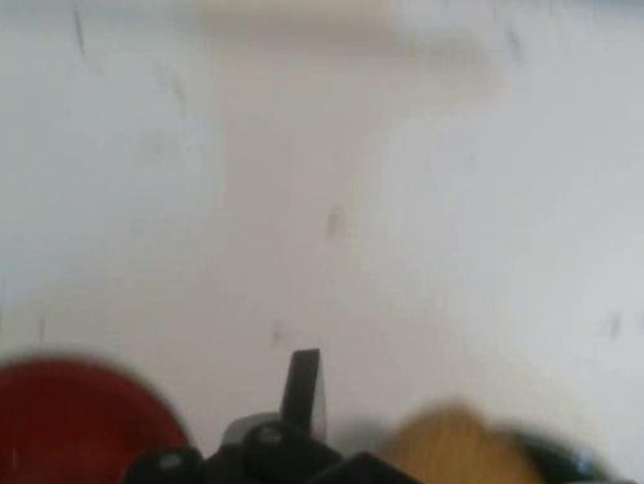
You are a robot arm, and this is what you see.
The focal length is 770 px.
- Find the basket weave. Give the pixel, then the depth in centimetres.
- I don't see the basket weave anywhere in the frame.
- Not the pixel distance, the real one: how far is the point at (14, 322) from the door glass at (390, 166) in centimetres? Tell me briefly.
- The camera can't see the door glass from here.
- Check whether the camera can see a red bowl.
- yes
